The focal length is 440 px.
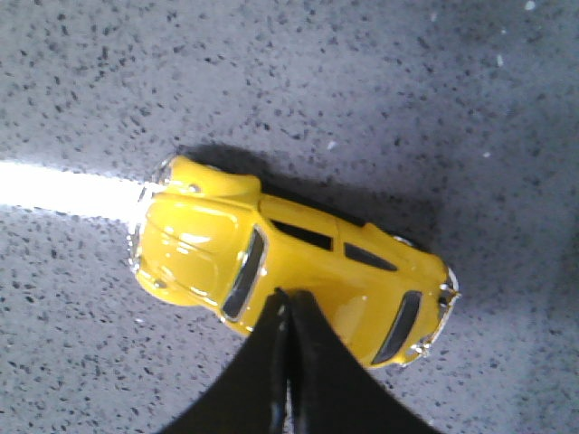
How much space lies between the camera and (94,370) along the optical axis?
172mm

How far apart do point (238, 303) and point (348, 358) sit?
50 mm

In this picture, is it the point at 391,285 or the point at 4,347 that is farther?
the point at 4,347

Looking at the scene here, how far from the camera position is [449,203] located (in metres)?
0.160

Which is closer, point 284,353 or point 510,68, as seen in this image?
point 284,353

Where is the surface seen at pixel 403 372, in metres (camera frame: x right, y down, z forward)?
(0.043, 0.065, 0.174)

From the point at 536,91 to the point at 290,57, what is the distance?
0.085 metres

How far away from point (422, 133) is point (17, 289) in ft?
0.516

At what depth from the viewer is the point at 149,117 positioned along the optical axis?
15.2cm

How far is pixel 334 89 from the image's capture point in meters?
0.151

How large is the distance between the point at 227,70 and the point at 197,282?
0.233ft

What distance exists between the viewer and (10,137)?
0.501 ft

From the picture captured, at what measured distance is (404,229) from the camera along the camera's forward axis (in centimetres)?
16.2

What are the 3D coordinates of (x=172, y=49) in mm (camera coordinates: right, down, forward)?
(-40, -52, 148)

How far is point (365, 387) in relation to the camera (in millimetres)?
75

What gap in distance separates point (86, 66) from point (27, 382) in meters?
0.122

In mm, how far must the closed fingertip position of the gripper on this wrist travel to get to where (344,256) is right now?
25

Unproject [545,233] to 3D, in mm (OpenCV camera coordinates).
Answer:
(92, 10, 163)

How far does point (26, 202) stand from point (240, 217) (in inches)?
3.31

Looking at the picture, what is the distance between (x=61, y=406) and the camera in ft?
0.575

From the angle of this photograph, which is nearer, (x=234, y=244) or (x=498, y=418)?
(x=234, y=244)

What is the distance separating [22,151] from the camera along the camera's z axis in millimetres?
154

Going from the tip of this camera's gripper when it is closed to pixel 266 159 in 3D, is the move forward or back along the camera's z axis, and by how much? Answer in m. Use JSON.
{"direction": "forward", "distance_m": 0.039}

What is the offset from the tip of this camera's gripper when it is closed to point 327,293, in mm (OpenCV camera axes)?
(9, -8, 7)

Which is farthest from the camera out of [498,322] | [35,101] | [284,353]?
[498,322]

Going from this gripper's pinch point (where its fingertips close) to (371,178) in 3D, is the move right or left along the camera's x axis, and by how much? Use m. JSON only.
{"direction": "right", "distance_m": 0.027}

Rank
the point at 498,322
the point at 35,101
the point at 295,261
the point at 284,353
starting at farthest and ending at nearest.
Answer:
1. the point at 498,322
2. the point at 35,101
3. the point at 295,261
4. the point at 284,353
